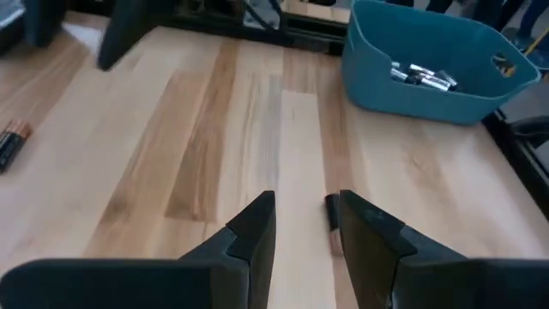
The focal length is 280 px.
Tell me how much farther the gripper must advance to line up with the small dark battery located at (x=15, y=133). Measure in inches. About 5.0 in.
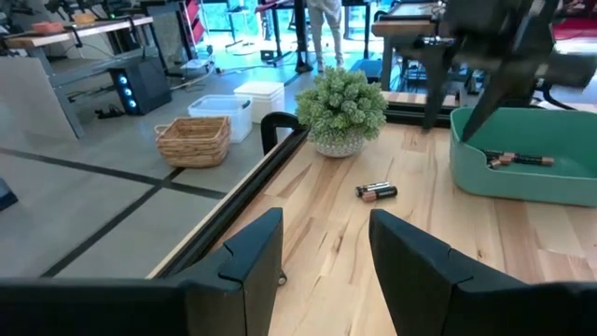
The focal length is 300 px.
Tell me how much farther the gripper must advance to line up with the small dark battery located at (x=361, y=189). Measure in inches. About 11.9 in.
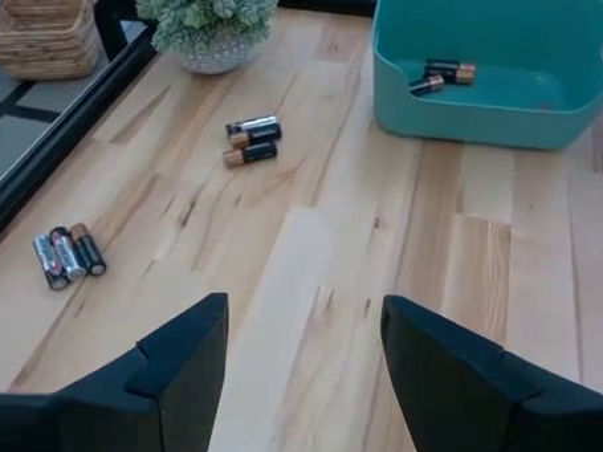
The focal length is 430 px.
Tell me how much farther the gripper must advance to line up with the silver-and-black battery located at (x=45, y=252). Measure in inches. About 8.4 in.
